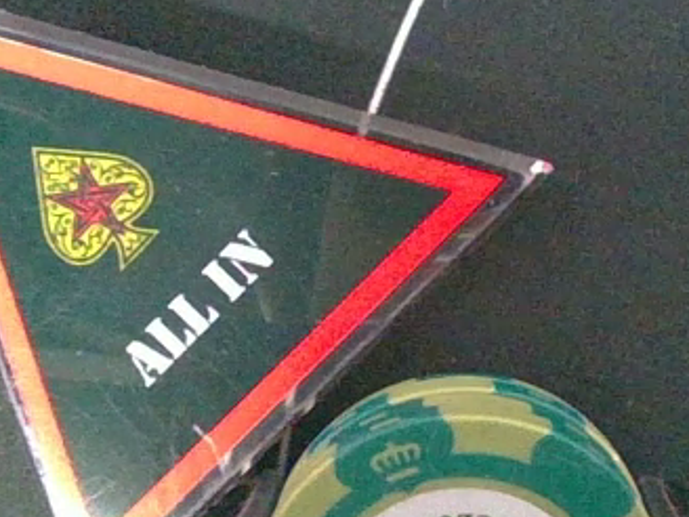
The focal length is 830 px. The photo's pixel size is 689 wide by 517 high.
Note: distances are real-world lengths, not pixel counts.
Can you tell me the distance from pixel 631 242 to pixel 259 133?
0.143ft

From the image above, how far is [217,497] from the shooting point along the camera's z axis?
8.9cm

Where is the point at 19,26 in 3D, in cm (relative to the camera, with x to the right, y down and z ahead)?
(-3.2, -2.3, 8.5)

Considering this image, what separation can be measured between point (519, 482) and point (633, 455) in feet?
0.081

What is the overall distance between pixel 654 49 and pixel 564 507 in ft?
0.165

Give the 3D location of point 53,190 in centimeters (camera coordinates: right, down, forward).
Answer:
(-2.9, -0.7, 8.5)

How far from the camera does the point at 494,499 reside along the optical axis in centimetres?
7.9

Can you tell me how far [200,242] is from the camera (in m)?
0.085

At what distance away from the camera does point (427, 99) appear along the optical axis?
9.1 cm

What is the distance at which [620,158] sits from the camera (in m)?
0.090

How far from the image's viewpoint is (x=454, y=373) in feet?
0.314

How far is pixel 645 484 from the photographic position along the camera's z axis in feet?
0.277

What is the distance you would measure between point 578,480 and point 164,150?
0.052 meters

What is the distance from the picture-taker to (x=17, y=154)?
8.5cm

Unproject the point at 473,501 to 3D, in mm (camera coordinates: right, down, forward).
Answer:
(13, 23, 79)

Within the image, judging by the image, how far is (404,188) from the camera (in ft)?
0.270

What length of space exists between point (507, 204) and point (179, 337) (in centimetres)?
3.6
